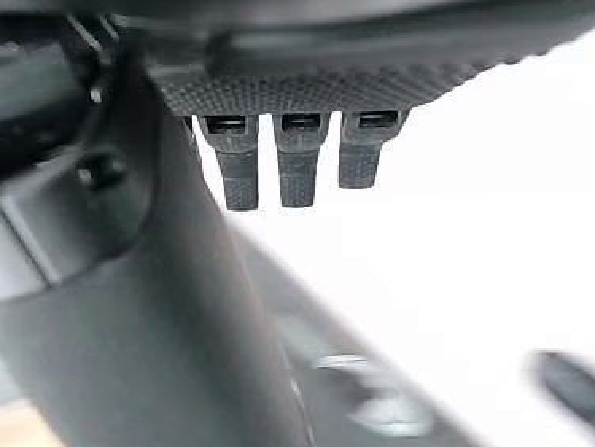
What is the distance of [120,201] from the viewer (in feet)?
0.182

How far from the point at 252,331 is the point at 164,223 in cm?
2.6

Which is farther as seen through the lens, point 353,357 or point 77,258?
point 353,357

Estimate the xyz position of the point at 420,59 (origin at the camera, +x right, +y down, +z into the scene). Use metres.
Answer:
(0.015, -0.021, 0.064)

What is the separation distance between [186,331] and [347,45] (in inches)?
1.65

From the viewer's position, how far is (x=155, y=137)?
0.197ft

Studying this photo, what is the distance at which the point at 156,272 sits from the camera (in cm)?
6.0

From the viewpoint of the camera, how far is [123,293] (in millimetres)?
58

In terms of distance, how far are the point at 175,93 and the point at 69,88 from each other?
2.0cm

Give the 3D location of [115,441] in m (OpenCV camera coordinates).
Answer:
(-0.027, 0.032, 0.066)

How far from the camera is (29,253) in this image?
53 millimetres

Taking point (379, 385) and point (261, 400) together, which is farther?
point (379, 385)

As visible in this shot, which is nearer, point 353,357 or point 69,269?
point 69,269

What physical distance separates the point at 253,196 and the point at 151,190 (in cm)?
10.4

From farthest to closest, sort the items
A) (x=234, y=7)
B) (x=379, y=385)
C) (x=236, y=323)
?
(x=379, y=385) > (x=236, y=323) > (x=234, y=7)

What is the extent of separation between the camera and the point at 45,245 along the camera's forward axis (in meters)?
0.053

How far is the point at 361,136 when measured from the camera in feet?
0.443

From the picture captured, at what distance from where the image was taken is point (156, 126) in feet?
0.199

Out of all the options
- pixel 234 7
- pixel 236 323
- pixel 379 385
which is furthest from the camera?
pixel 379 385

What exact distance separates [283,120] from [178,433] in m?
0.083

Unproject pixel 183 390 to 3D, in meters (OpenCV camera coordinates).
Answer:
(-0.016, 0.024, 0.066)

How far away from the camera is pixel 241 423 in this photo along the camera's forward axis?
0.073 metres
